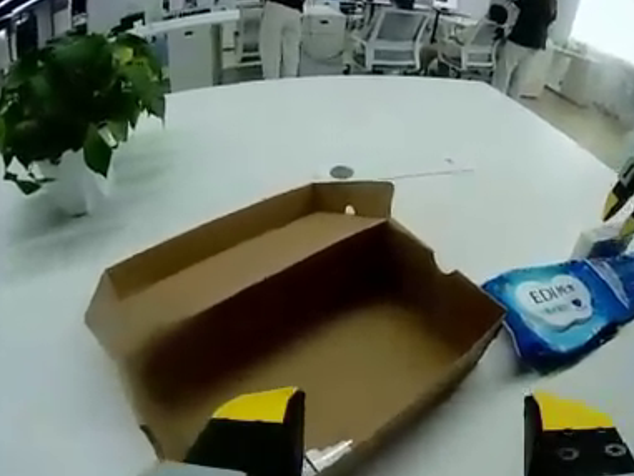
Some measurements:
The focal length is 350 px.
Relative to the camera, point 223,220 sits at a depth of 17 inches.
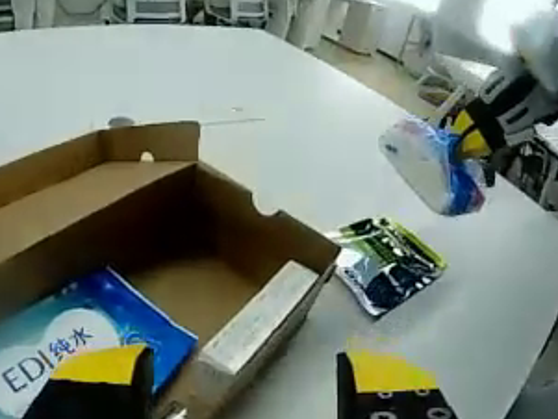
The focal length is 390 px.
Relative to the camera, point 319,364 sits at a depth of 12 inches.
